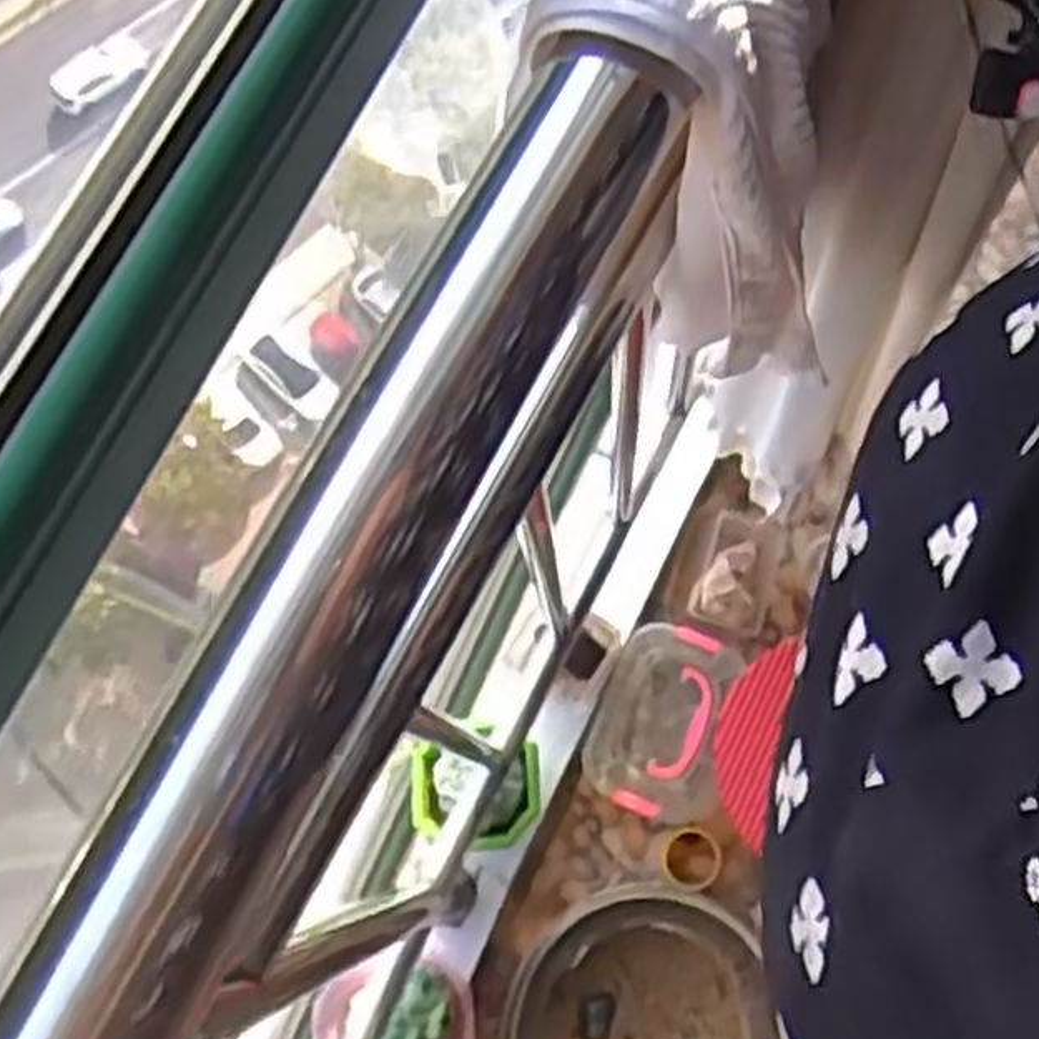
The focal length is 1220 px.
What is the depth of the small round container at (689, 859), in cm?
132.1
